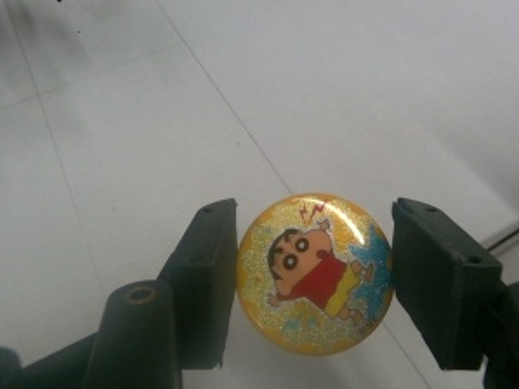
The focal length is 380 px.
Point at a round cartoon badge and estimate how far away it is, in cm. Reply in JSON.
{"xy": [315, 283], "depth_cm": 8.5}
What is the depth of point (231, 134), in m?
0.200
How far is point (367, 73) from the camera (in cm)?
22.0
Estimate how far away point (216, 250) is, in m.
0.074
